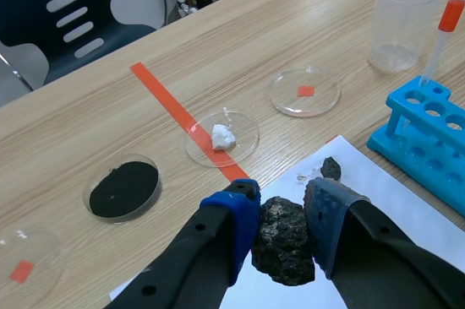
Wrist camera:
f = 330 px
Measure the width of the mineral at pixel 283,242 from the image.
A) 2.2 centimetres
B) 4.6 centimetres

A) 2.2 centimetres

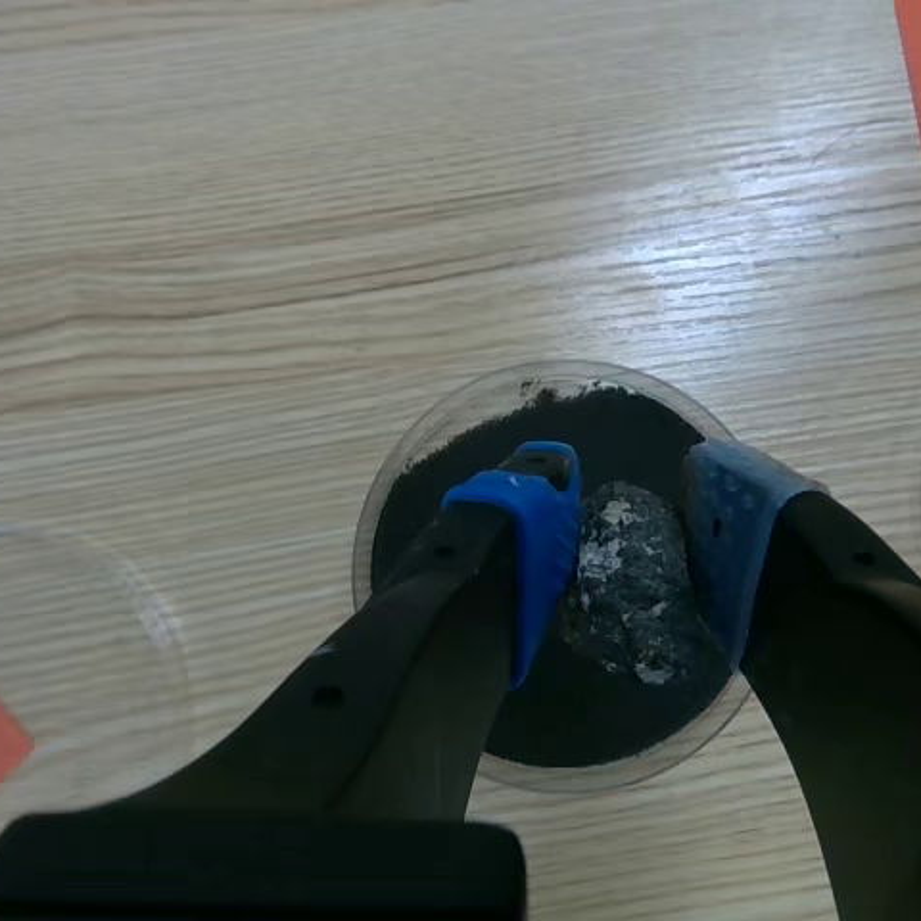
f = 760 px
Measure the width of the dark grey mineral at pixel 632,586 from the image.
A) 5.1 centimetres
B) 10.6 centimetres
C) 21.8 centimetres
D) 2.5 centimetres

D) 2.5 centimetres

